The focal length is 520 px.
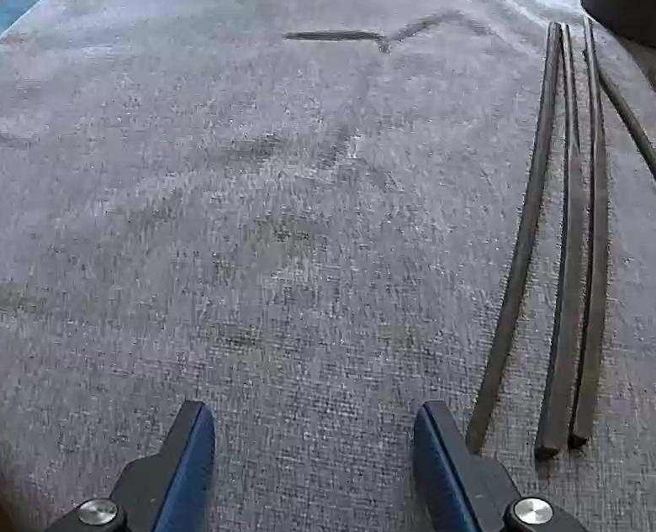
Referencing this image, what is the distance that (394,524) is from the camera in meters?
0.113

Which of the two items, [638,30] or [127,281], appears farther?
[638,30]

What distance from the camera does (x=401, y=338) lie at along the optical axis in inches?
5.64

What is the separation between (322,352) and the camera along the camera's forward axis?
0.463 feet

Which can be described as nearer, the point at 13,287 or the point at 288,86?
the point at 13,287

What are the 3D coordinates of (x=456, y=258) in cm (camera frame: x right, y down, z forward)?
(4.0, -0.2, 15.9)

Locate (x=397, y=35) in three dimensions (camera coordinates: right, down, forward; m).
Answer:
(0.036, -0.117, 0.242)

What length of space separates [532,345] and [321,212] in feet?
0.262

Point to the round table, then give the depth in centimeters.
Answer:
[185,211], 17.2 centimeters

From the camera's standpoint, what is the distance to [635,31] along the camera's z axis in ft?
0.833

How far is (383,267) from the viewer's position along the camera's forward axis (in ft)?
0.518

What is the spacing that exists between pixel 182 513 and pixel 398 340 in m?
0.078

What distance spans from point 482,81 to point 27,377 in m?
0.216

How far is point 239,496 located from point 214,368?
0.120 feet

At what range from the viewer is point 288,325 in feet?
0.479

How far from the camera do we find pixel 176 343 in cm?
14.3

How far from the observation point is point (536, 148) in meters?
0.191

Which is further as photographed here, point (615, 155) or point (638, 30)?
point (638, 30)
